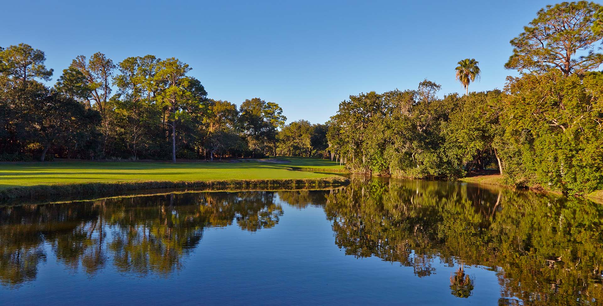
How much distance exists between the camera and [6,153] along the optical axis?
164ft

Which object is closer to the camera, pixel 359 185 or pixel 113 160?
pixel 359 185

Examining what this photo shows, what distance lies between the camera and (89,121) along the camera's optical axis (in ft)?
184

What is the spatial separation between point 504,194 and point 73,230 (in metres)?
35.8

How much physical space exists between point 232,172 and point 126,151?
37.1 metres

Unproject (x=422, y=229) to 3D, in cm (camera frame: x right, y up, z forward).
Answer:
(625, -396, 1770)

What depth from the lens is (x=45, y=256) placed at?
12.0 meters

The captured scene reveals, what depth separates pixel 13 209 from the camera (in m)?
19.5

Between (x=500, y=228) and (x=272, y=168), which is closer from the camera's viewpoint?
(x=500, y=228)

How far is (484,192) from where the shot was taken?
35031 millimetres

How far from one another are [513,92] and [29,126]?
63005 millimetres

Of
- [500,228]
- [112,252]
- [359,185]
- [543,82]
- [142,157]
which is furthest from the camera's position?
[142,157]

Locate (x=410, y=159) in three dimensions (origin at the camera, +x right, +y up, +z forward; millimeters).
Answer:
(17003, -1025, 53250)

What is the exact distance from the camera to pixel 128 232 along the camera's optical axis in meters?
15.6

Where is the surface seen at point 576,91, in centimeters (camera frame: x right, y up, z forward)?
(2451, 547, 3059)

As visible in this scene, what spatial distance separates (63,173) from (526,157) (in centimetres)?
4726

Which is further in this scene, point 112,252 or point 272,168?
point 272,168

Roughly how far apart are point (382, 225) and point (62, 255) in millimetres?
14348

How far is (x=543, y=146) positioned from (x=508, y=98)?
6409 millimetres

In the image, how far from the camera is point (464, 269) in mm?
12117

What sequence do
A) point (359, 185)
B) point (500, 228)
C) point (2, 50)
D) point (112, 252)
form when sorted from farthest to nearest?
point (2, 50) → point (359, 185) → point (500, 228) → point (112, 252)

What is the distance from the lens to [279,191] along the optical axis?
32.8m

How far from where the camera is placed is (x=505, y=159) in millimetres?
42781
